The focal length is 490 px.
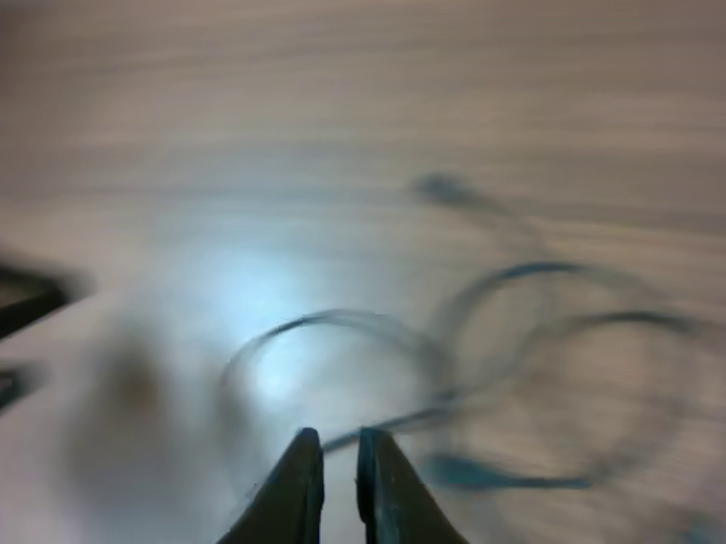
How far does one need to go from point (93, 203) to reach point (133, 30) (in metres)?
0.211

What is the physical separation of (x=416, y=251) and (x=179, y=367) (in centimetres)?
18.5

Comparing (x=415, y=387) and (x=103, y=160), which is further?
(x=103, y=160)

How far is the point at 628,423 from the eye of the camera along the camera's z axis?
0.825 ft

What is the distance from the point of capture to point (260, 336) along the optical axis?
33.3cm

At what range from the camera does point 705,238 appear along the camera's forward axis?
0.272 m

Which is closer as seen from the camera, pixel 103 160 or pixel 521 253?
pixel 521 253

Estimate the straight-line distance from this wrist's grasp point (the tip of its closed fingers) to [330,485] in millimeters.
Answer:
209

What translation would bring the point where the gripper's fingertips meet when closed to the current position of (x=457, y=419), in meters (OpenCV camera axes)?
(0.056, 0.048, 0.182)

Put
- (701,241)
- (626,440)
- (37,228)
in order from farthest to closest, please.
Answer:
(37,228) > (701,241) > (626,440)

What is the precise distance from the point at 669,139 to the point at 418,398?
0.707 feet

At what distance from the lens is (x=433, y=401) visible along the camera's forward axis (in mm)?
284

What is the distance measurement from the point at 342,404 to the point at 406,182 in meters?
0.155

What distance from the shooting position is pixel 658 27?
0.327 meters

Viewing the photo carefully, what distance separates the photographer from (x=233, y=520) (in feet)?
0.961

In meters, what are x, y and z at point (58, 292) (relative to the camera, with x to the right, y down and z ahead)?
(-0.162, 0.011, 0.253)

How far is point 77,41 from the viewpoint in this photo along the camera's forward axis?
541mm

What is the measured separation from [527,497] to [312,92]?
0.326 meters

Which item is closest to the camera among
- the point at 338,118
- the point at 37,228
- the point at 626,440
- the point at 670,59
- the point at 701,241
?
the point at 626,440

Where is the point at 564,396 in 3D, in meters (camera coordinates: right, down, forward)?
(0.108, 0.067, 0.265)

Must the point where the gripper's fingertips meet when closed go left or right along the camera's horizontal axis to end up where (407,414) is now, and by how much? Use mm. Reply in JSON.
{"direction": "right", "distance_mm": 29}

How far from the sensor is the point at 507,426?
0.268 metres

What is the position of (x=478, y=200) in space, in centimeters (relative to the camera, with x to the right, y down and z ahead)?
(7.5, -4.7, 32.1)

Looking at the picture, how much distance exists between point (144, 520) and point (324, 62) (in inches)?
14.45

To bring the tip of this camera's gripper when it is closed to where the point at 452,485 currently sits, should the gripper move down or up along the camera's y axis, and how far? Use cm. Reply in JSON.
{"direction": "down", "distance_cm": 8.0}

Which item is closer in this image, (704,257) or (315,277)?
(704,257)

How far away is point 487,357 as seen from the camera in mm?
284
